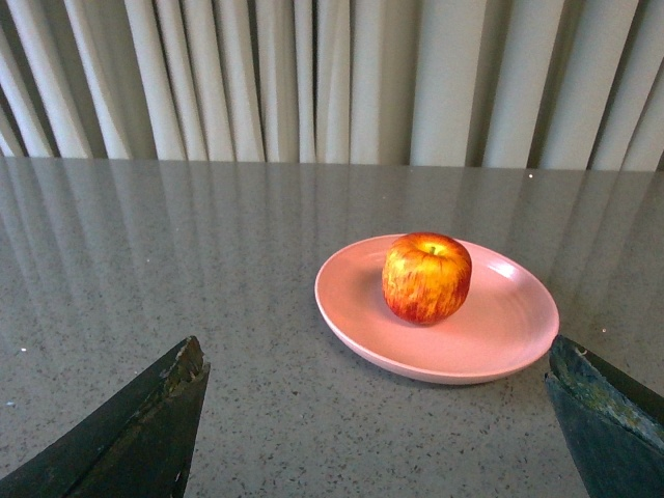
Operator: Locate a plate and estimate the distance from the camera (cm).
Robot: (498, 332), 33 cm
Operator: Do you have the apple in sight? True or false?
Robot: true
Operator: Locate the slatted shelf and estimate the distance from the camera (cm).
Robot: I'd need a view that shows the slatted shelf, and this one doesn't.
